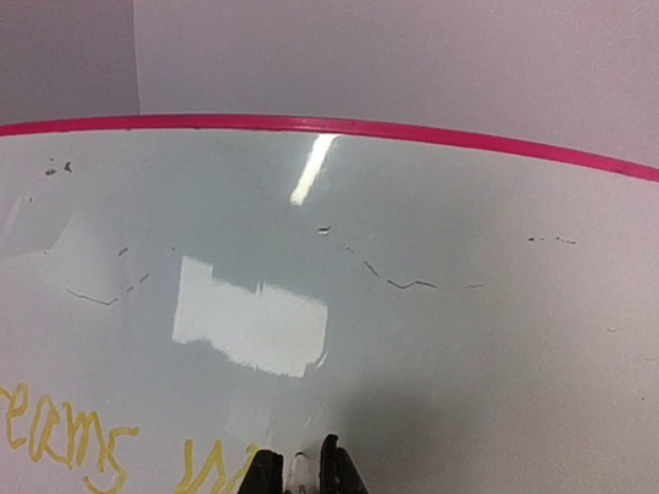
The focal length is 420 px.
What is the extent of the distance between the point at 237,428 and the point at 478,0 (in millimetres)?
508

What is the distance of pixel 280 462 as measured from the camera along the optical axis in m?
0.087

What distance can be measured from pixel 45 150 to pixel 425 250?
164 millimetres

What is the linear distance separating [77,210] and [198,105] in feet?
2.003

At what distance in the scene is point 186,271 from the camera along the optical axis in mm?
145

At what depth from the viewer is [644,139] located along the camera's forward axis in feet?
1.311

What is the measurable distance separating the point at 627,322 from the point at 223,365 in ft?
0.505

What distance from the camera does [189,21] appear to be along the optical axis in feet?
2.038

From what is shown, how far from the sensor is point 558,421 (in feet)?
0.434

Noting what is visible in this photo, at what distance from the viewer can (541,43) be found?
0.417m

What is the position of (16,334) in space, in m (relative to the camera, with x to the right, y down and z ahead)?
(-0.138, 0.039, 0.147)

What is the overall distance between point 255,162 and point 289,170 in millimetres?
13

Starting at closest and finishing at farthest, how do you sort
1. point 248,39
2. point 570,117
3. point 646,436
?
point 646,436 < point 570,117 < point 248,39

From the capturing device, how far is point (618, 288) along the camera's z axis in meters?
0.135

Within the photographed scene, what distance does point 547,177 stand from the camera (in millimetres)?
140

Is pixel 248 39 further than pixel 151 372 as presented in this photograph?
Yes

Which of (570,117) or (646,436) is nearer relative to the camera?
(646,436)

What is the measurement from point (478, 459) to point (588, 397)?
0.159ft

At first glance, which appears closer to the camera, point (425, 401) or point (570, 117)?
point (425, 401)

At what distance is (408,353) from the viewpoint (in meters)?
0.138

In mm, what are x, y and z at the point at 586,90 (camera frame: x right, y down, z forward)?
(306, -184, 414)

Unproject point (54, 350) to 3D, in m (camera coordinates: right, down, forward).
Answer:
(-0.114, 0.043, 0.146)

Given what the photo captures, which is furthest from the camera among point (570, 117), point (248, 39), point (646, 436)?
point (248, 39)
